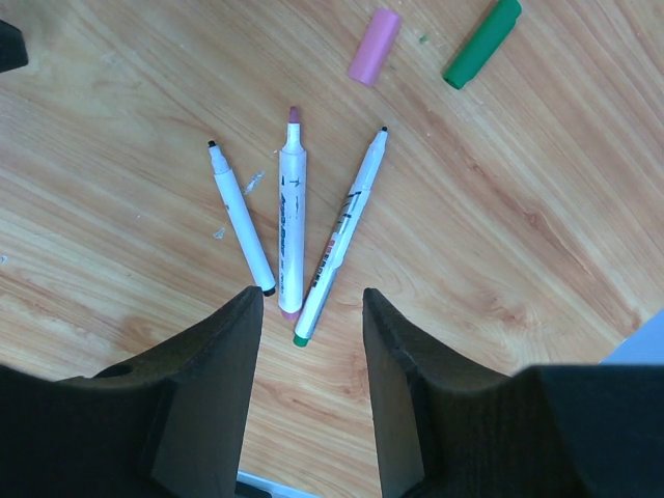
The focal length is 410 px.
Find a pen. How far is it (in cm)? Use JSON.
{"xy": [360, 191], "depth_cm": 20.1}
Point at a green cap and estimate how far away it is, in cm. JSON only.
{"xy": [499, 23], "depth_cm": 17.8}
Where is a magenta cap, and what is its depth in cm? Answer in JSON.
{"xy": [381, 33], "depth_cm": 17.2}
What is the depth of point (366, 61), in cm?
17.6
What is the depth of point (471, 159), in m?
0.21
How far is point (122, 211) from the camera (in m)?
0.19
